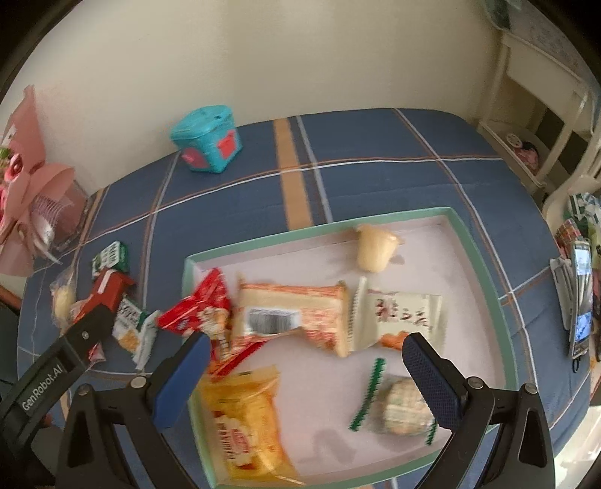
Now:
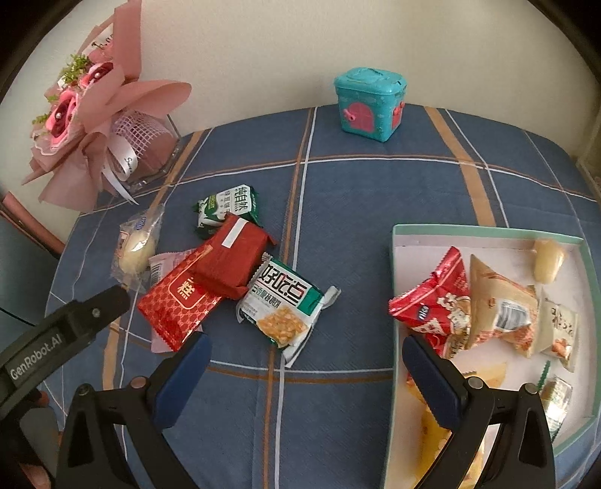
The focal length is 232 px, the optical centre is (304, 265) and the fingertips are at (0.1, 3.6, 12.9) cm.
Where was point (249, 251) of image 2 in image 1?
[113, 293]
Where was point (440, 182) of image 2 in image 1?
[255, 200]
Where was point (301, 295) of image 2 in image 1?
[136, 320]
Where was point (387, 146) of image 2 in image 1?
[220, 176]
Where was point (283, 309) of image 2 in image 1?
[130, 330]
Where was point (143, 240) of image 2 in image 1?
[64, 293]
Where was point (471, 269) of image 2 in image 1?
[236, 283]
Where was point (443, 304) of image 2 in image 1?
[200, 316]
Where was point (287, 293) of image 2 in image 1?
[130, 319]
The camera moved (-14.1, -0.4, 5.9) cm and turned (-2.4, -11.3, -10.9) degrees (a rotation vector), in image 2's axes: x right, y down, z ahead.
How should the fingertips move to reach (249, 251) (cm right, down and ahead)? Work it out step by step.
Match in image 1: (113, 293)
Lens distortion: too large to triangulate
Depth by eye ~ 18.5 cm
Right of the camera = (x - centre x) * depth / focal length = (249 - 304) * 18.5 / 232 = -4.4 cm
Down from the camera = (y - centre y) * depth / focal length = (251 - 265) * 18.5 / 232 = -1.1 cm
Offset = (right, down, depth) - fingertips = (-4.4, -1.1, 18.5) - (0.1, 3.6, 12.9) = (-4.5, -4.7, 5.6) cm
Between the fingers? no
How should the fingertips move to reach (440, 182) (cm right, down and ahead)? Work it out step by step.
Match in image 1: (255, 200)
Lens distortion: too large to triangulate
Depth by eye ~ 21.3 cm
Right of the camera ~ 15.1 cm
Down from the camera ~ -9.1 cm
Offset = (right, down, depth) - fingertips = (15.1, -9.1, 21.3) - (0.1, 3.6, 12.9) = (15.0, -12.7, 8.4) cm
Between the fingers? no
